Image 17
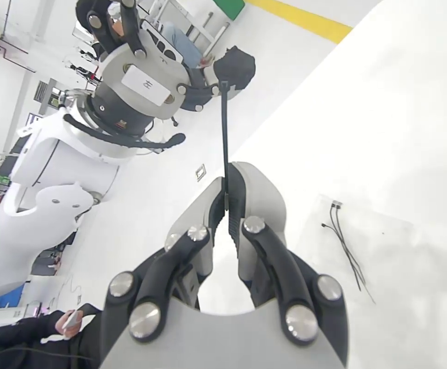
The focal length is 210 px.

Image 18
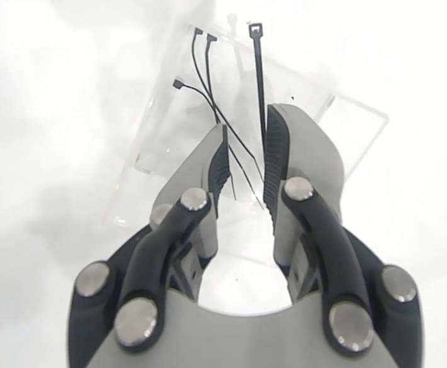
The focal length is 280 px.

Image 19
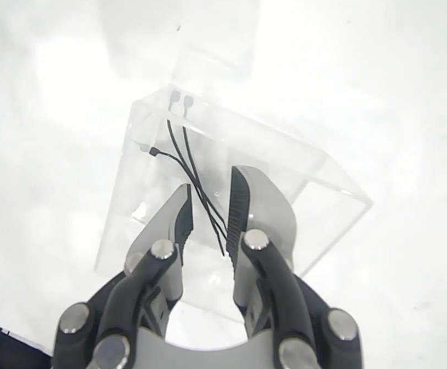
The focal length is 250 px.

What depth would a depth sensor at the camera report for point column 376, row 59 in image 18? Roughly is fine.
That's 5 inches.

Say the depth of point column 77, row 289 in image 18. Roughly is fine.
Close to 3 inches.

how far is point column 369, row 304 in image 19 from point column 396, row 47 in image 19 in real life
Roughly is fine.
Roughly 6 inches in a straight line.

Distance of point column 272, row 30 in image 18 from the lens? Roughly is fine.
Roughly 5 inches.

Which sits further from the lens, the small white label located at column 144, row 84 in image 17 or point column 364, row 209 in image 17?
Point column 364, row 209 in image 17 is farther.

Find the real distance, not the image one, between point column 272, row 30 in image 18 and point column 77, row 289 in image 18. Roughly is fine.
5 inches

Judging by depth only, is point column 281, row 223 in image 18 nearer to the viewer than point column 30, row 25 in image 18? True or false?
true

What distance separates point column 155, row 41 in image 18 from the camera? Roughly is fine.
Roughly 5 inches.

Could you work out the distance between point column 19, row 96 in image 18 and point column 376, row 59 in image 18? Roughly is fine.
They're about 7 inches apart.

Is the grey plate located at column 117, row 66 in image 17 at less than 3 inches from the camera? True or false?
false

